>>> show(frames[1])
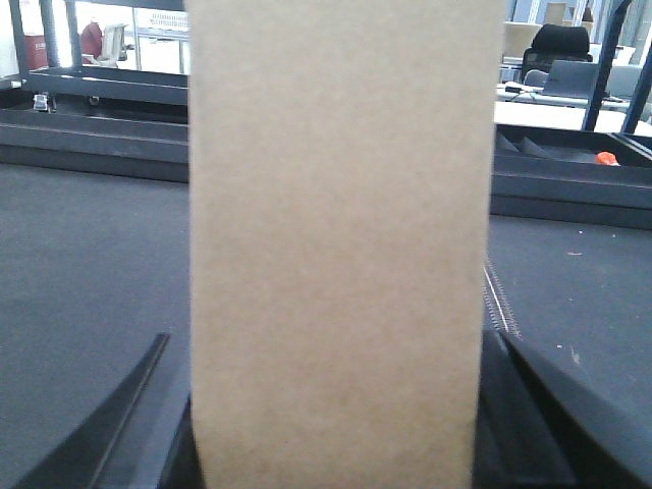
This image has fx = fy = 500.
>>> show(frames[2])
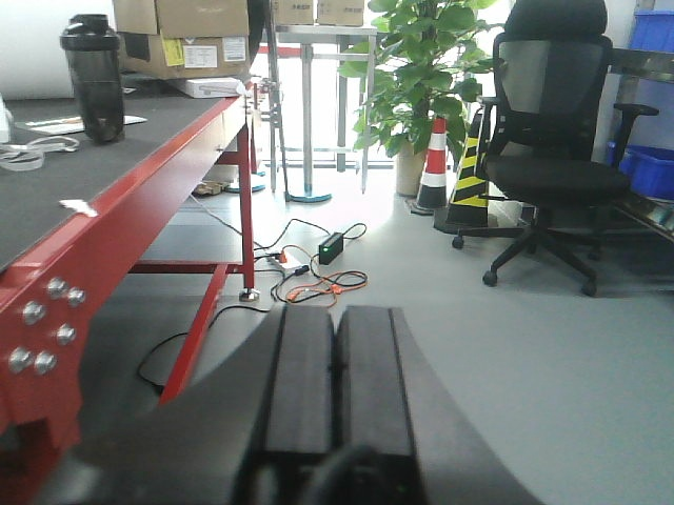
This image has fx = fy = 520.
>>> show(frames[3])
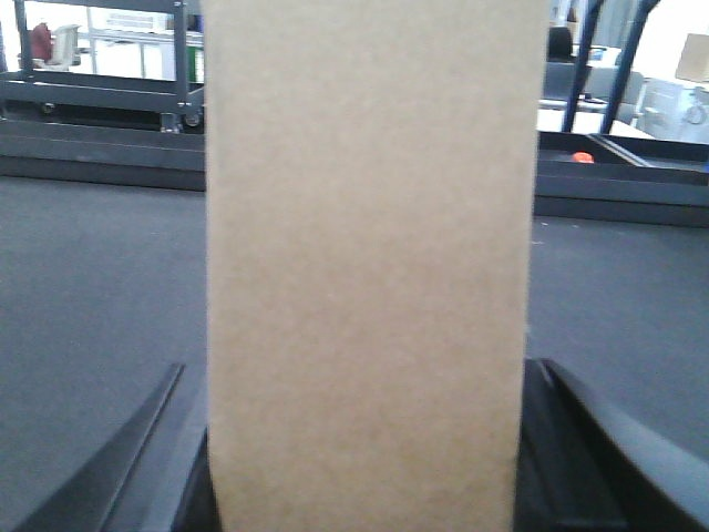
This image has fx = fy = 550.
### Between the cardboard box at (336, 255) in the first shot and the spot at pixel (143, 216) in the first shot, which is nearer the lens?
The cardboard box at (336, 255) in the first shot.

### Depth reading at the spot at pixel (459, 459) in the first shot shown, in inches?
3.5 inches.

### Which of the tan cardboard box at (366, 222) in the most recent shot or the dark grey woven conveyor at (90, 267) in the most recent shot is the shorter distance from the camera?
The tan cardboard box.

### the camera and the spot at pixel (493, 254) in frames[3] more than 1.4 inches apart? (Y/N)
Y.

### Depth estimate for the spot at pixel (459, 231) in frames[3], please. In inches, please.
3.4 inches.

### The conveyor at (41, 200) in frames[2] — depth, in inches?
24.8 inches.

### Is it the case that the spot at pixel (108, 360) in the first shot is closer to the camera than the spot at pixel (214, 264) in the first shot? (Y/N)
N.

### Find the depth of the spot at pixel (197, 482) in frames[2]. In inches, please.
2.4 inches.

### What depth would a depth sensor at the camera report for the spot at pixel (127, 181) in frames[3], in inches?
41.0 inches.

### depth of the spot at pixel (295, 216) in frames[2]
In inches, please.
118.5 inches.

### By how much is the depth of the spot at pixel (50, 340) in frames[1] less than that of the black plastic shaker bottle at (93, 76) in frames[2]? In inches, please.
13.5 inches.

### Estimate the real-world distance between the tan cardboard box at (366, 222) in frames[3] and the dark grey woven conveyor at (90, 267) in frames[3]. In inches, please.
29.3 inches.

